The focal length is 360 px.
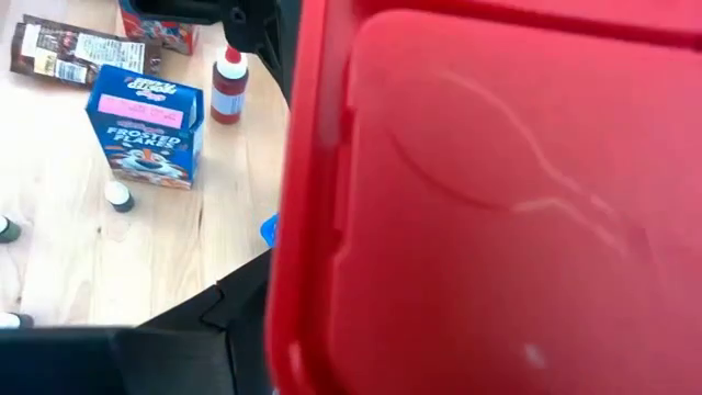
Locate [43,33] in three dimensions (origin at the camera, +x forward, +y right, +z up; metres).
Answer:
(0.353, -0.304, 0.162)

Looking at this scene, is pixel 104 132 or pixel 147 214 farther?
pixel 147 214

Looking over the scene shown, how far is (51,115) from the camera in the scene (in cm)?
35.1

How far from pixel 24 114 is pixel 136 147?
14.7cm

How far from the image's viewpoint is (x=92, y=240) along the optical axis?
326mm

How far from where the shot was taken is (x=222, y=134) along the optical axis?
411mm

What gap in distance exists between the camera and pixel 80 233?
12.79 inches

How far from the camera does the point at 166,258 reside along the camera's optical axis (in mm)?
344

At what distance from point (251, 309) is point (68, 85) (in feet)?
1.401

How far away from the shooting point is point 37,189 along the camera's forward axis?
32.4 centimetres

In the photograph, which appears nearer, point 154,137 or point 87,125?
point 154,137

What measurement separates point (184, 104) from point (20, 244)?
0.642ft

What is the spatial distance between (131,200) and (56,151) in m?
0.087

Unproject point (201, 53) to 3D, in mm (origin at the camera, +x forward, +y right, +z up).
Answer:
(439, -183, 177)

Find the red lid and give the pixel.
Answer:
[495, 198]

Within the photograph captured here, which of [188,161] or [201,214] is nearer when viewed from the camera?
[188,161]

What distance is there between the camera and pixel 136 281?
328 mm

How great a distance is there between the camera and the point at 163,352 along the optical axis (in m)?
0.041
